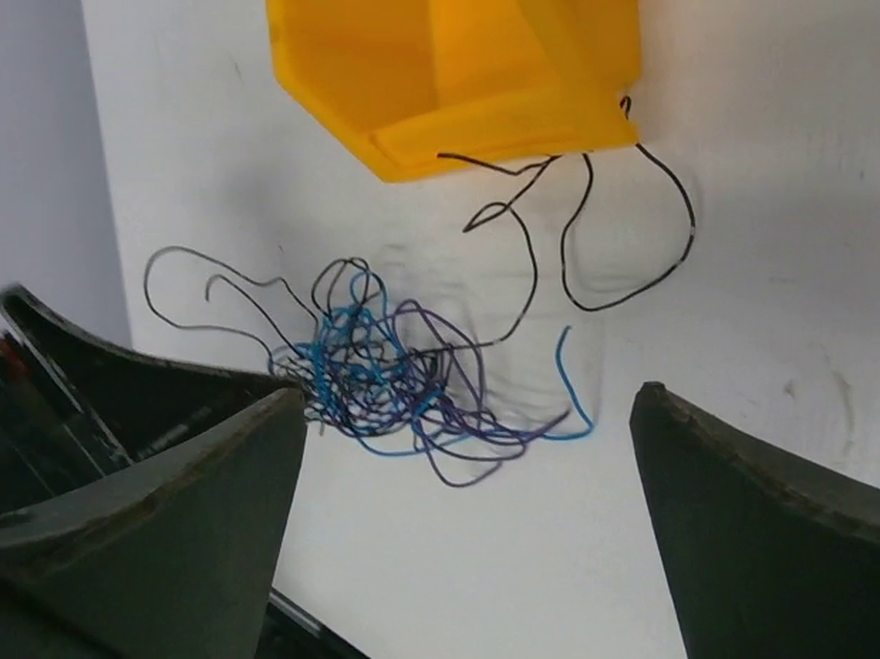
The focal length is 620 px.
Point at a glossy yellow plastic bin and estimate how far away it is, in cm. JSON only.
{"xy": [479, 68], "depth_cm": 26.5}
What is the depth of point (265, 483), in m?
0.118
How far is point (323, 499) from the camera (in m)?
0.416
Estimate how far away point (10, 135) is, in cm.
55.3
